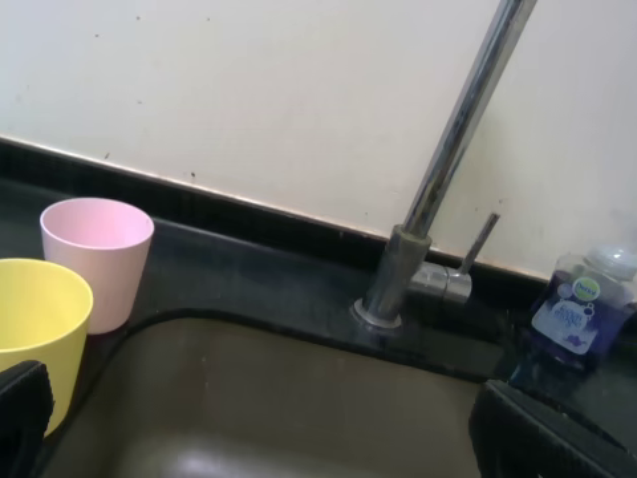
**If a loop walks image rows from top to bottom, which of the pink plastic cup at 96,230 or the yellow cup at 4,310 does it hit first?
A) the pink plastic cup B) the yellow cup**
A) the pink plastic cup

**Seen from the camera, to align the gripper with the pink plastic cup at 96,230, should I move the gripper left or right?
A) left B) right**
A) left

